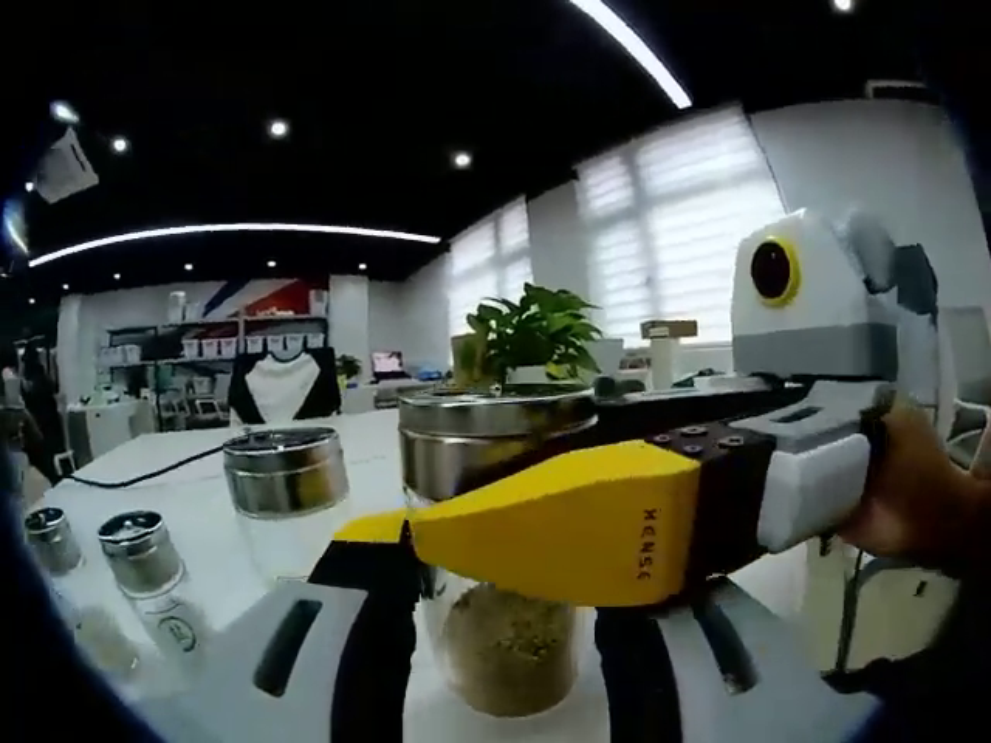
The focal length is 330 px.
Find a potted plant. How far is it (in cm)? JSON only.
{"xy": [531, 333], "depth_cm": 84.0}
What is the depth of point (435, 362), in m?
4.812
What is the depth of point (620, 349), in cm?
137.3
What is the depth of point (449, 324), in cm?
443.4
